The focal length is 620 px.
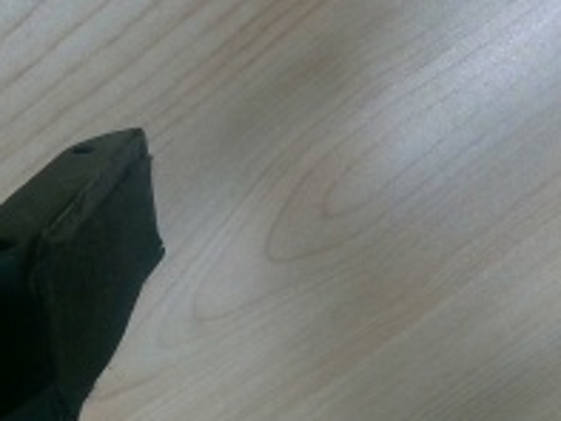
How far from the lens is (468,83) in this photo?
16.5 centimetres

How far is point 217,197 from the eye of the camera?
0.180 meters

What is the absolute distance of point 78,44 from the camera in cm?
16.5

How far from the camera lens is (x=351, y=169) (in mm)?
176

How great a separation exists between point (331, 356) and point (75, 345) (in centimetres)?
12.7

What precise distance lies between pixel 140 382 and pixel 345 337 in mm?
66

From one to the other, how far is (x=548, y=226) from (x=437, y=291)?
39mm

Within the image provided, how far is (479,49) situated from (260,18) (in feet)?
0.196

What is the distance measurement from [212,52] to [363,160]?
51mm

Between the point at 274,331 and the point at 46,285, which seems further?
the point at 274,331

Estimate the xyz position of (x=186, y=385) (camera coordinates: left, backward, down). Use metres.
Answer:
(0.029, -0.204, 0.056)

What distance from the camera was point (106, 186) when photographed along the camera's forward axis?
0.304 ft

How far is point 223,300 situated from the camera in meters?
0.192

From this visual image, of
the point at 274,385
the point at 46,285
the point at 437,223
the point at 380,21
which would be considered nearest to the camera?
the point at 46,285

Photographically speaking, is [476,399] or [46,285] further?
[476,399]

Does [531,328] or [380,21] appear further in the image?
[531,328]

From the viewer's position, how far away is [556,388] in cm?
20.3

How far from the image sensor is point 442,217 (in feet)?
0.592

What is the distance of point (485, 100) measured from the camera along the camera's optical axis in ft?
0.548

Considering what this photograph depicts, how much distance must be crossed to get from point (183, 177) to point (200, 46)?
3.7 cm

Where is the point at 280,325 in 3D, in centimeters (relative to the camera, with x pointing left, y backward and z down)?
(-0.1, -19.5, 3.6)

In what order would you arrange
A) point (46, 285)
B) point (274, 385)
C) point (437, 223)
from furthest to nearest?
point (274, 385), point (437, 223), point (46, 285)

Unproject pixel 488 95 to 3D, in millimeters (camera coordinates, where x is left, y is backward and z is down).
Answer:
(-58, -166, -32)
